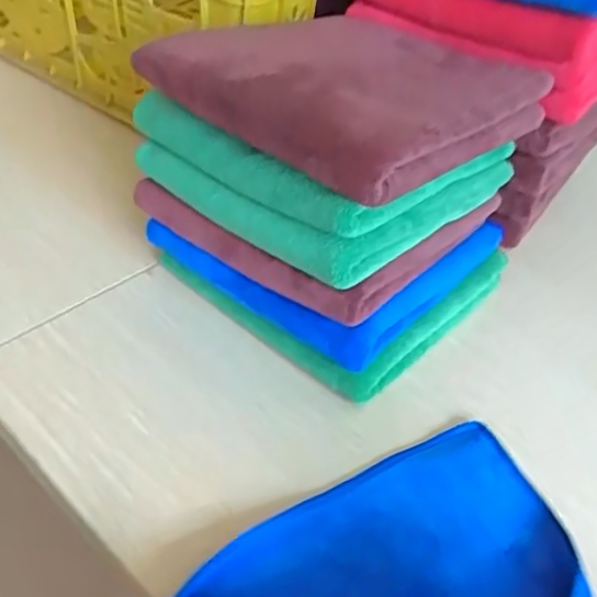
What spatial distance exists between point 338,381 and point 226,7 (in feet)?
0.918

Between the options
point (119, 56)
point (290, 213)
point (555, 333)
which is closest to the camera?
point (290, 213)

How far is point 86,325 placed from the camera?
1.493 feet

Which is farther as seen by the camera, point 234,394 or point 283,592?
point 234,394

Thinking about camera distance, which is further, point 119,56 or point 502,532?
point 119,56

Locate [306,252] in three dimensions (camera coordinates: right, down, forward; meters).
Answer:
(0.004, -0.024, 0.365)

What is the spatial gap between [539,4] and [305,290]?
0.230 meters

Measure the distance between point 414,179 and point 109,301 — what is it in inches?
9.22

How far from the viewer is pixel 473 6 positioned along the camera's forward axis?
0.457 m

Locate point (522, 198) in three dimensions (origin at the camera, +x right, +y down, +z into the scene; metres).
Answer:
(0.161, -0.072, 0.507)

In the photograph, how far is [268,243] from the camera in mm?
386

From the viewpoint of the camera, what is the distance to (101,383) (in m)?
0.428

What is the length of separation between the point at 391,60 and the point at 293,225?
12.0 centimetres

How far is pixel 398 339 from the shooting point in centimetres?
41.7

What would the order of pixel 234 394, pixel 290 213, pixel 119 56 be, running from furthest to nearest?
pixel 119 56, pixel 234 394, pixel 290 213

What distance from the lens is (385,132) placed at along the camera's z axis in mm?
325

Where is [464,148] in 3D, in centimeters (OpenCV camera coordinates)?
(8.4, -7.5, 35.4)

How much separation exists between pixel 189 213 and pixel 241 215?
0.049 metres

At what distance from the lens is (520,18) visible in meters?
0.446

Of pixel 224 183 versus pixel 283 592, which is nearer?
pixel 283 592

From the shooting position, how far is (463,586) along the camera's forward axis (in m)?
0.344

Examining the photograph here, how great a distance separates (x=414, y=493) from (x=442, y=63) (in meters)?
0.252

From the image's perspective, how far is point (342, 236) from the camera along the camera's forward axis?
0.344 meters
